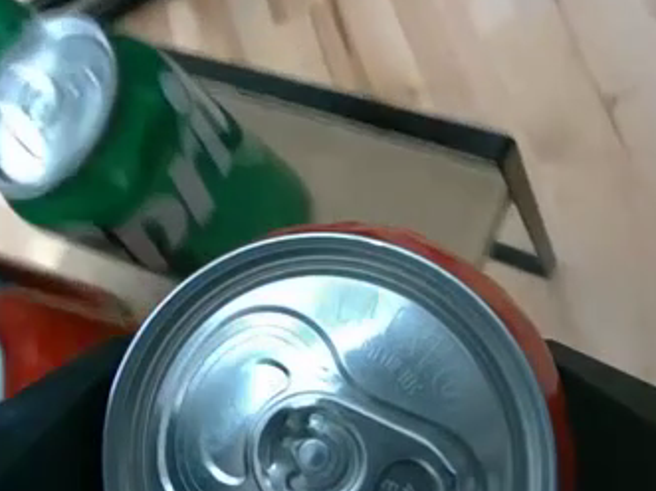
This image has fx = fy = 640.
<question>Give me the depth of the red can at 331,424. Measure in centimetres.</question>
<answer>The red can at 331,424 sits about 7.9 centimetres away.</answer>
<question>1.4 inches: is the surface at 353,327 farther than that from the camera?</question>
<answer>yes</answer>
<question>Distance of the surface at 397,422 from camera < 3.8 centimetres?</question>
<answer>no</answer>
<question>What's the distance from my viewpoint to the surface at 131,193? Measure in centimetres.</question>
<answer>I'd say 17.2 centimetres.</answer>
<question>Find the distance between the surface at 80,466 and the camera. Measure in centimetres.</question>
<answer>7.5 centimetres, roughly.</answer>
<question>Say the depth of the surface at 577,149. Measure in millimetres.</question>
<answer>Approximately 385 millimetres.</answer>
